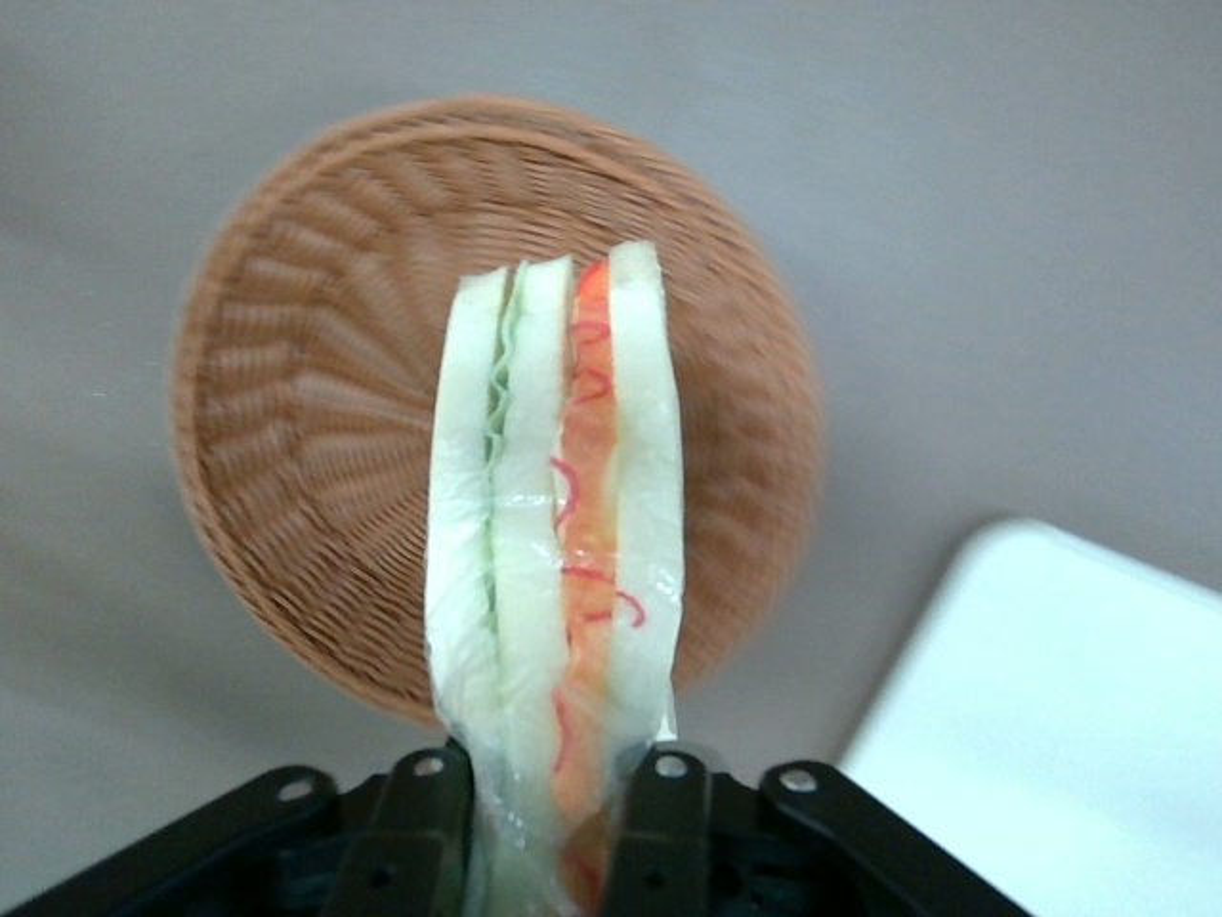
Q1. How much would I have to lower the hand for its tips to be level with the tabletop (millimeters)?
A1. 228 millimetres.

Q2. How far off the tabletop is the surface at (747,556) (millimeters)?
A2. 47 millimetres.

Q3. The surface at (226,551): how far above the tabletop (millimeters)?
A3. 55 millimetres.

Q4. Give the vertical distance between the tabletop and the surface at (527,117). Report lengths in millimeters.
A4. 59 millimetres.

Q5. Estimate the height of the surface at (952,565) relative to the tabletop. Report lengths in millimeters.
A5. 0 millimetres.

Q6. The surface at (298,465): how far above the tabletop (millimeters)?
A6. 16 millimetres.

